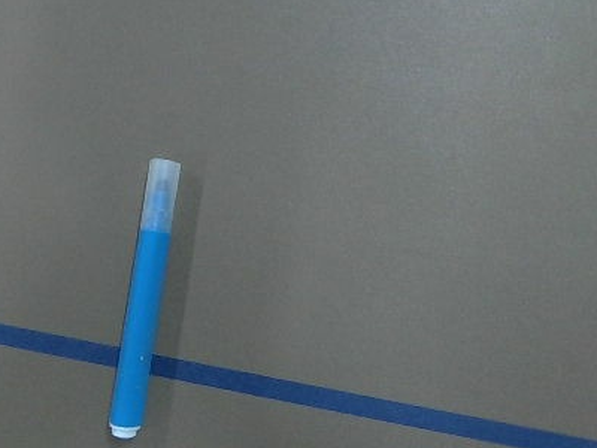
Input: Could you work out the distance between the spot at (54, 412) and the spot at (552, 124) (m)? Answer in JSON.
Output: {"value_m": 0.283}
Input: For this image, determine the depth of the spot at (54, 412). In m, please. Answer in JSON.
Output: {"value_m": 0.335}
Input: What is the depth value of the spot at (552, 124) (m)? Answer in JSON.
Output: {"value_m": 0.348}
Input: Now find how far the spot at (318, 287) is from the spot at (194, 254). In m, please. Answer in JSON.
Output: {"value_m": 0.063}
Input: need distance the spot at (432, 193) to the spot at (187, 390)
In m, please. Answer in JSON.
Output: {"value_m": 0.154}
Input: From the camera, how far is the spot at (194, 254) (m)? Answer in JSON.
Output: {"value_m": 0.342}
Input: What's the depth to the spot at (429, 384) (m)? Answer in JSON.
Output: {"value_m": 0.339}
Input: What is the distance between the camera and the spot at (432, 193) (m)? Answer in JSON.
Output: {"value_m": 0.345}
